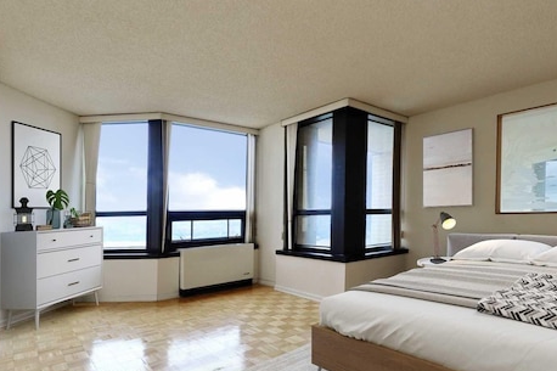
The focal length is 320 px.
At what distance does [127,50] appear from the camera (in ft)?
9.46

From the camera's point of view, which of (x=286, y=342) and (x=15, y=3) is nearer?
(x=15, y=3)

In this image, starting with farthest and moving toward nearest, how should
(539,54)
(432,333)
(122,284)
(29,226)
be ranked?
(122,284) → (29,226) → (539,54) → (432,333)

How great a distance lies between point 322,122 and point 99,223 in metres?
3.39

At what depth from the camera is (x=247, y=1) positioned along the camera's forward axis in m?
2.21

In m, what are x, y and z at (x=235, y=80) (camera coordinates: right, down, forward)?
(-0.44, -1.07, 3.50)

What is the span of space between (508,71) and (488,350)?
2.87 metres

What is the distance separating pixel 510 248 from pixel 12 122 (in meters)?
5.33

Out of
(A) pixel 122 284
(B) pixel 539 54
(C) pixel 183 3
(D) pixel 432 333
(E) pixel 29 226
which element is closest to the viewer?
(D) pixel 432 333

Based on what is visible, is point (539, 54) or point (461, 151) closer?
point (539, 54)

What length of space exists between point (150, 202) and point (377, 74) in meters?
3.32

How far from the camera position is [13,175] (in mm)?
3728

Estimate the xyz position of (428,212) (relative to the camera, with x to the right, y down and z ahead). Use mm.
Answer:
(2045, 372, 4262)

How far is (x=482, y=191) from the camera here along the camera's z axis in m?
3.75

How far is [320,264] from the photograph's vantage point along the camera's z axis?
4.15 meters

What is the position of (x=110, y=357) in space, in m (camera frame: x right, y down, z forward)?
(-1.35, 1.39, 2.58)

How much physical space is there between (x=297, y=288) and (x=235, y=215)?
1594mm

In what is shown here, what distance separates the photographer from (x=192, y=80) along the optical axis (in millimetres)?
3514

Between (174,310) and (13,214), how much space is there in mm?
2040

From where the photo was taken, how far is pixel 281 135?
5089 millimetres

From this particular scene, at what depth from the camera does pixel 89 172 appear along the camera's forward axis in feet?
15.0

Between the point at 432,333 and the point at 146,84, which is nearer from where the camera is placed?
the point at 432,333

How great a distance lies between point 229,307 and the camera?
3938 mm
